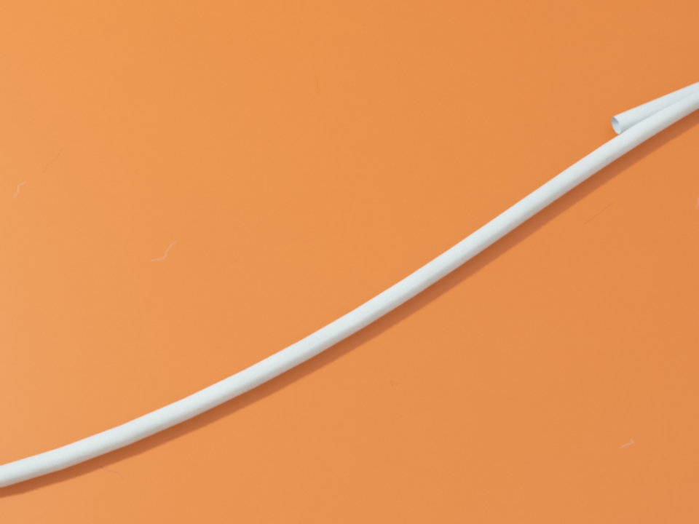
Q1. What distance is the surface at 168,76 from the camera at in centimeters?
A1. 50.1

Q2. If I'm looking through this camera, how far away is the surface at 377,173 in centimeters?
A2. 48.7

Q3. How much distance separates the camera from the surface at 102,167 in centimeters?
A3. 48.7

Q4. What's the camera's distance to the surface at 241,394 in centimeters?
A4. 45.3

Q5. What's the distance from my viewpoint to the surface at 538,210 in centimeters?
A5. 47.9

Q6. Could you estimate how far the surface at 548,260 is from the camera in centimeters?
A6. 47.6

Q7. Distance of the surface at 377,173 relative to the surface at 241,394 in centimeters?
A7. 9.0

